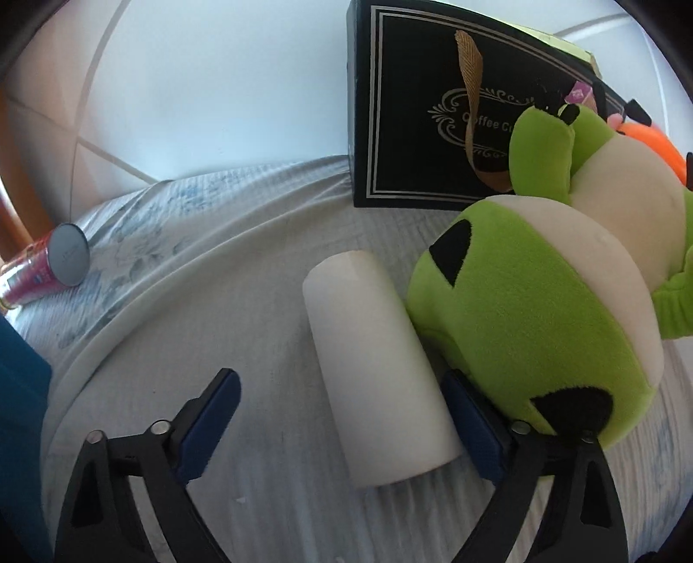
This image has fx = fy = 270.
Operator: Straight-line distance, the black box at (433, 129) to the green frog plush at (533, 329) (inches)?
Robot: 6.5in
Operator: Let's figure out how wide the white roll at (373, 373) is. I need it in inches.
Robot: 1.6in
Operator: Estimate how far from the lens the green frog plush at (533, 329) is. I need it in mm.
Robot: 62mm
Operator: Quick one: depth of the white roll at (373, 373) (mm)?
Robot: 93mm
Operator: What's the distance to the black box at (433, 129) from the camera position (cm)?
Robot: 16.0cm
